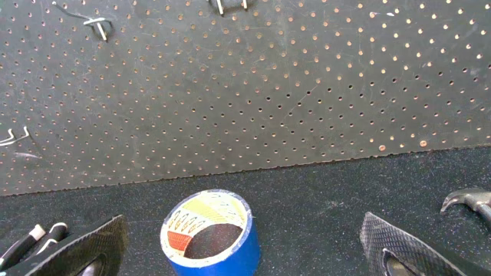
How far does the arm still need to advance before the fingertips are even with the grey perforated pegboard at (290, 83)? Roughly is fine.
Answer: 9 inches
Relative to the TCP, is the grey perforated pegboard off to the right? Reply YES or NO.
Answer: YES
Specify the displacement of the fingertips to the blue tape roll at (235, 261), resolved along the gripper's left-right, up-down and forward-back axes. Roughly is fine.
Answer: left 0 inches, down 5 inches, forward 3 inches
